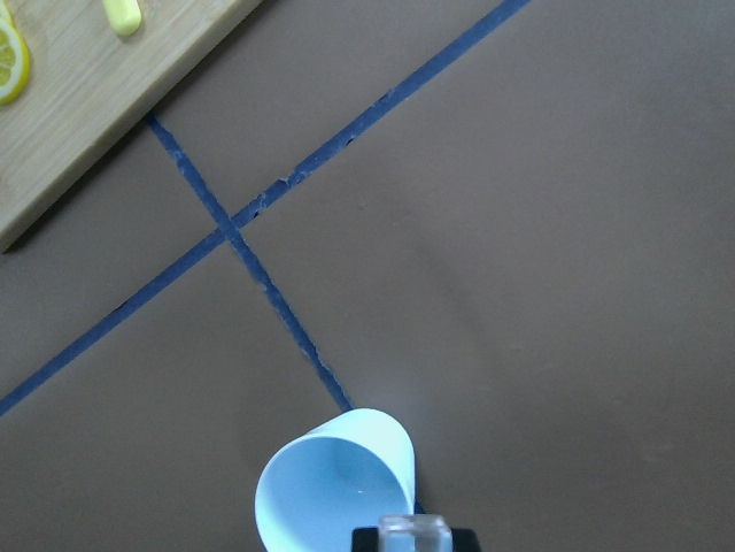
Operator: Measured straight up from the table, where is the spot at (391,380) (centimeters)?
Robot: 0.0 centimetres.
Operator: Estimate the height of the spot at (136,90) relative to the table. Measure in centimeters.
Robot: 1.5 centimetres.
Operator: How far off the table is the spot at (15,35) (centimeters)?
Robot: 2.3 centimetres.
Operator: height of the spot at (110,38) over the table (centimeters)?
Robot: 1.6 centimetres.
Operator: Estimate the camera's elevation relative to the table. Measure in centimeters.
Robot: 32.0 centimetres.
